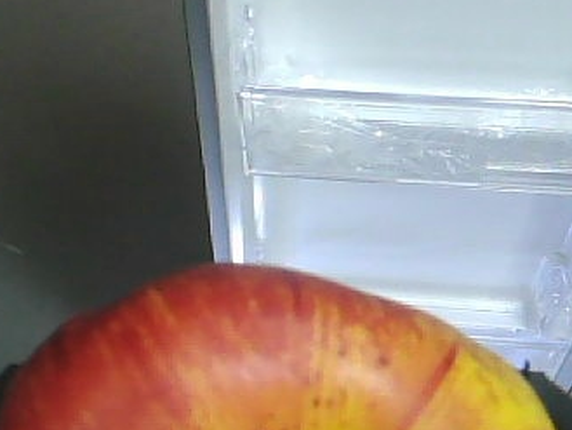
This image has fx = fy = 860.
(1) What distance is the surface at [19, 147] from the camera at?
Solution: 152.6 centimetres.
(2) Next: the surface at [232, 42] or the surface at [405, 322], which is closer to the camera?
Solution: The surface at [405, 322].
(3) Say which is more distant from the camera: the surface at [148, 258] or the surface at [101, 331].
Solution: The surface at [148, 258].
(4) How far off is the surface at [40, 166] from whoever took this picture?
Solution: 149.2 centimetres.
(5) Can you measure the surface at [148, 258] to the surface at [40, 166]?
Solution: 28.8 centimetres.
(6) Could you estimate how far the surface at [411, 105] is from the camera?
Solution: 55.3 centimetres.
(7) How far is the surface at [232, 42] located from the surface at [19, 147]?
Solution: 107.8 centimetres.
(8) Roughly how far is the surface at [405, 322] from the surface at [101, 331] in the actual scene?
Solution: 3.4 centimetres.
